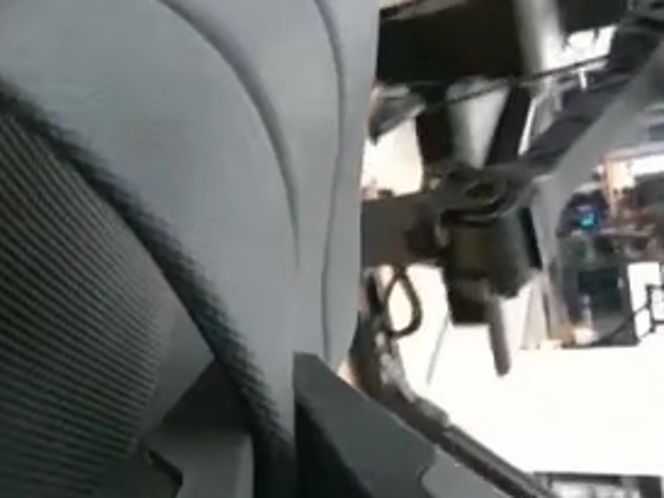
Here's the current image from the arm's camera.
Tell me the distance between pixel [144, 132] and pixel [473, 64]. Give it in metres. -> 0.838 m
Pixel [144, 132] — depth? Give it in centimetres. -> 8.1 cm
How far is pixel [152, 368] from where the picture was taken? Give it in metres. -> 0.136 m
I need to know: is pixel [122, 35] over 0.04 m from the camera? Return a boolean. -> true
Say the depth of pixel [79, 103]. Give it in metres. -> 0.076 m
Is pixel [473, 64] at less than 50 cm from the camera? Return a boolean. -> false
